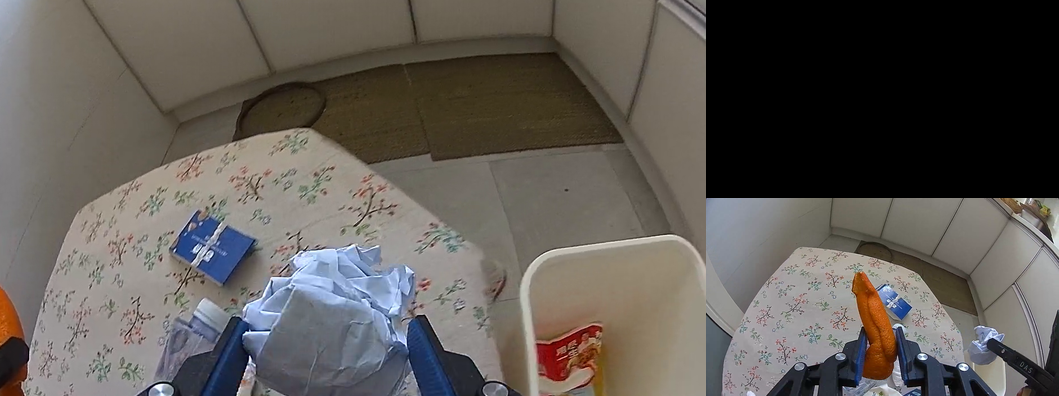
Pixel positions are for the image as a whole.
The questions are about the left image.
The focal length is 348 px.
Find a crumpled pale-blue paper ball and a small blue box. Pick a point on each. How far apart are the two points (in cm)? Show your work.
Crumpled pale-blue paper ball: pixel (336, 335), depth: about 10.7 cm
Small blue box: pixel (215, 247), depth: about 33.6 cm
Gap across the image: about 11.8 cm
Depth gap = 33.6 - 10.7 = 22.9 cm
Straight-line distance = sqrt(gap across the image^2 + depth gap^2) = sqrt(11.8^2 + 22.9^2) = 25.8 cm
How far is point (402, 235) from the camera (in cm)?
32.1
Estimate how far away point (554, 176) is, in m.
0.587
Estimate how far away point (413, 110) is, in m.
0.785
